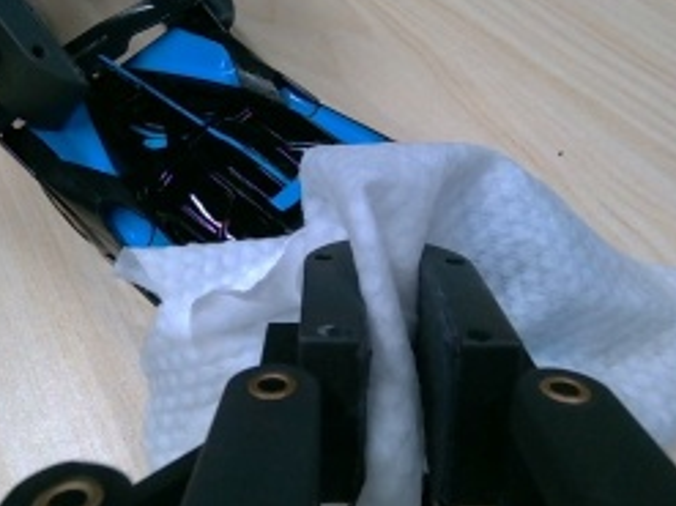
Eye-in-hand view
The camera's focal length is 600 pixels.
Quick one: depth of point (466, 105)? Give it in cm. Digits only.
18.1
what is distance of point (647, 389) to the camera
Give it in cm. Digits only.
10.2
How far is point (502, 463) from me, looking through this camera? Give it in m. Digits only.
0.073
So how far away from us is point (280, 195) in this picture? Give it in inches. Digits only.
5.5
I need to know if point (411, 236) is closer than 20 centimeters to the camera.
Yes.
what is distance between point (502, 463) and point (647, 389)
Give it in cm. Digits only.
4.3
